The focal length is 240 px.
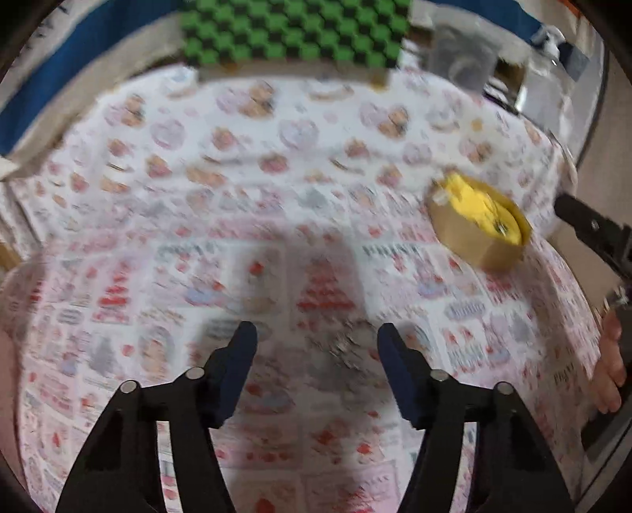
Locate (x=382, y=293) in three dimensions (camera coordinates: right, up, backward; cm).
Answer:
(5.2, -2.3, -17.7)

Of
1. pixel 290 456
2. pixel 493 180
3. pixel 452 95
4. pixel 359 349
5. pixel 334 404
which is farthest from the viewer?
pixel 493 180

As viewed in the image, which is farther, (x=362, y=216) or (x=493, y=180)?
(x=493, y=180)

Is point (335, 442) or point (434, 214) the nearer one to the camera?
point (335, 442)

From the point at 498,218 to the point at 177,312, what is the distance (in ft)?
1.119

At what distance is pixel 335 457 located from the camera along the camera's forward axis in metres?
0.104

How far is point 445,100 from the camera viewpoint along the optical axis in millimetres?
182

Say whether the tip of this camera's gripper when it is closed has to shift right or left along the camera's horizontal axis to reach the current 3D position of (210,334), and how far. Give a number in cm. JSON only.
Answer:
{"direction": "left", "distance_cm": 6.7}

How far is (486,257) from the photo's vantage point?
0.190 metres

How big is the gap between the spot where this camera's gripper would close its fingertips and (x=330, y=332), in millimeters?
29

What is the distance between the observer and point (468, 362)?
141 millimetres

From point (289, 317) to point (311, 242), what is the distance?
2.81 inches

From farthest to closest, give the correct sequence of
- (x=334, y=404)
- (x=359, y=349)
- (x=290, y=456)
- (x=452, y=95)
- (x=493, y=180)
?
(x=493, y=180) > (x=452, y=95) > (x=359, y=349) > (x=334, y=404) > (x=290, y=456)

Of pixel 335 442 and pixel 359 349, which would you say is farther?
pixel 359 349

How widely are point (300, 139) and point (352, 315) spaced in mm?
170

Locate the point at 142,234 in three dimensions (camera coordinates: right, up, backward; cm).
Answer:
(-16.8, 2.8, -19.2)

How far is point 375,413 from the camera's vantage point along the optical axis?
0.121 metres

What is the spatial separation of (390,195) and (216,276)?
199 millimetres

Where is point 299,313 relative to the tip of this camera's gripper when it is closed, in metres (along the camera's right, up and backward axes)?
(-0.010, 0.001, -0.032)

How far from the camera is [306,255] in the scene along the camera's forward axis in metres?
0.194

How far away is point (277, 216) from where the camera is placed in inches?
8.62

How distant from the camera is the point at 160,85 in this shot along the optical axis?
0.144m

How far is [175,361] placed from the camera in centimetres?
12.7

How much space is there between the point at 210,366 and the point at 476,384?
171 millimetres

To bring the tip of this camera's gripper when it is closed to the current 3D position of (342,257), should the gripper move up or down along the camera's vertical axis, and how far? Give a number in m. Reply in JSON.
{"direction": "up", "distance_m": 0.039}

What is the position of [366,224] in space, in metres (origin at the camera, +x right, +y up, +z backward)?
(0.050, 0.037, -0.225)
